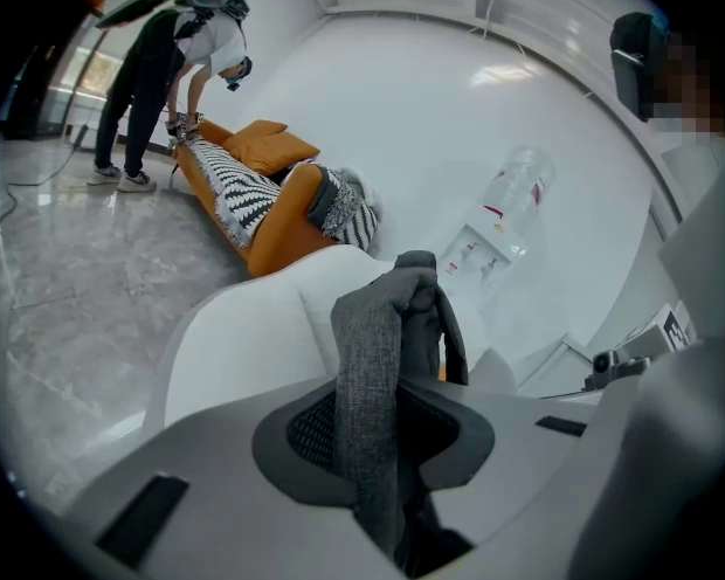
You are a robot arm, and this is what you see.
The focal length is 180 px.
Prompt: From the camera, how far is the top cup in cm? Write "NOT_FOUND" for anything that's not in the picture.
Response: NOT_FOUND

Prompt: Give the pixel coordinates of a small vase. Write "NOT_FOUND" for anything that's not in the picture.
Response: NOT_FOUND

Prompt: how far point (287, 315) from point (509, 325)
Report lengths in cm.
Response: about 115.3 cm

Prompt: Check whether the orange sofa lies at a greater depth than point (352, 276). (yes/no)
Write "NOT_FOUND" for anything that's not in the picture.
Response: yes

